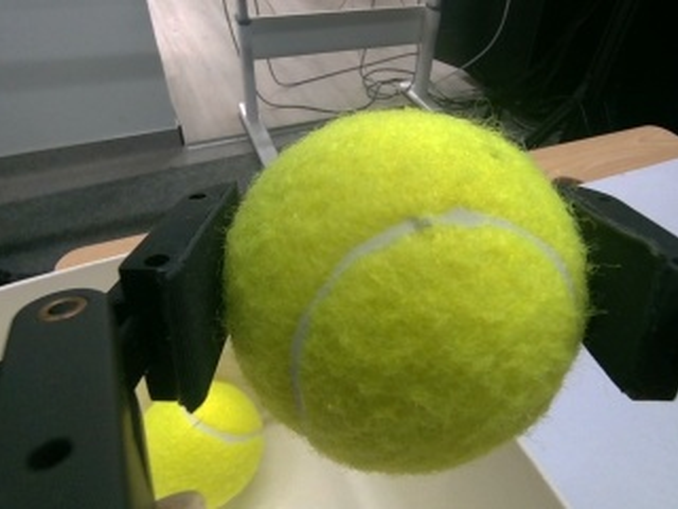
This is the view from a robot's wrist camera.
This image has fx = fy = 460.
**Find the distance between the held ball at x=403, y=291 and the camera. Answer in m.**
I'd say 0.054 metres.

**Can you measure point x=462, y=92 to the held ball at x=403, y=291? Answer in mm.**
Straight line: 2341 millimetres.

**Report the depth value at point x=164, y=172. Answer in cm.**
Roughly 165.1 centimetres.

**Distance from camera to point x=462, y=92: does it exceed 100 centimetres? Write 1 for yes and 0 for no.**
1

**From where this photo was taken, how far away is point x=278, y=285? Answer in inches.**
Roughly 2.4 inches from the viewpoint.

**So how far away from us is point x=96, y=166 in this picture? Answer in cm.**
166.3 centimetres or so.

